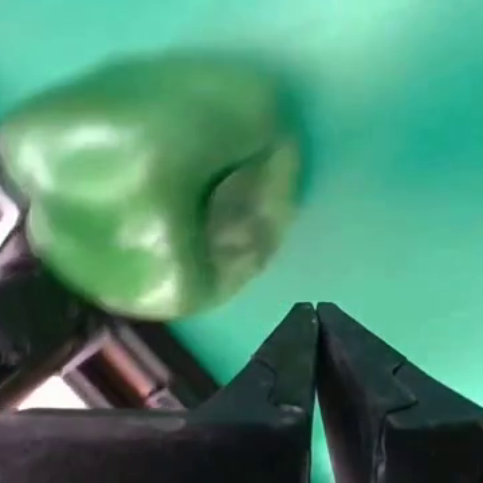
**Before approaching the green pepper, how far must I move horizontally and vertically to be lined up, in cm? Digits only. Positive means right and down.**
[-3.7, -3.8]

**remaining gripper advance to the green pepper, in cm? Digits only.**
1.3

